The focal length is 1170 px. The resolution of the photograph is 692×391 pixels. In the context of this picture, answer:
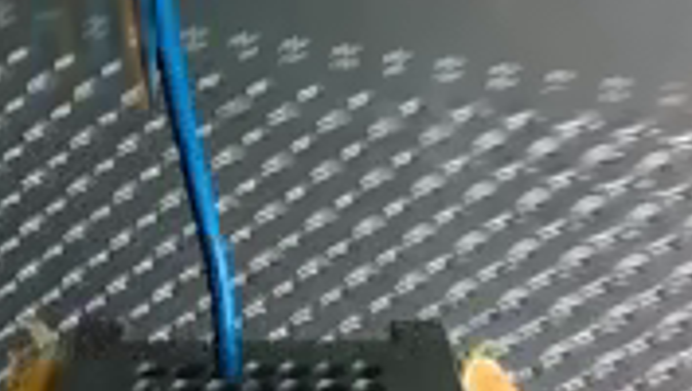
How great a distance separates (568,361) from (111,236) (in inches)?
7.53

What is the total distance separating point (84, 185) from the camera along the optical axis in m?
0.48

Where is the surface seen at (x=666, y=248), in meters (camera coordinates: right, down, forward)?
(0.119, 0.020, 0.454)

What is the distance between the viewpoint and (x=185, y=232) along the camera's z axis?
0.48 m

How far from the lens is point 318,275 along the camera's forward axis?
475 mm

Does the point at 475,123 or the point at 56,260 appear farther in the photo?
the point at 56,260

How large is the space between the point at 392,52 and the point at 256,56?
5.3 cm

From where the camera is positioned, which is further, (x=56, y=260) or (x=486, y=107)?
(x=56, y=260)

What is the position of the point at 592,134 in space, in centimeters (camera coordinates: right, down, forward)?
(9.0, -2.2, 44.7)

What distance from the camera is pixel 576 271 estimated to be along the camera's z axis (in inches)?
18.15

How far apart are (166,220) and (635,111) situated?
186 mm

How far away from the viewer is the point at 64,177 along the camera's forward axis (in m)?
0.48

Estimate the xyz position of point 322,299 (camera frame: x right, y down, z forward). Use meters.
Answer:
(-0.010, 0.042, 0.478)

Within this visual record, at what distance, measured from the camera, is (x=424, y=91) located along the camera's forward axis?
450mm

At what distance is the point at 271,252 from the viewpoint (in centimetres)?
47.5

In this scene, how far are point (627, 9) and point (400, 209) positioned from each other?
110 millimetres

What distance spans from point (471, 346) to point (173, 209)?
0.433ft

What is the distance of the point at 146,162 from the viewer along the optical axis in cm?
47.1

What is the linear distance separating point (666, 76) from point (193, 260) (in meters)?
0.20

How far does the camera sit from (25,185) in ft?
1.58
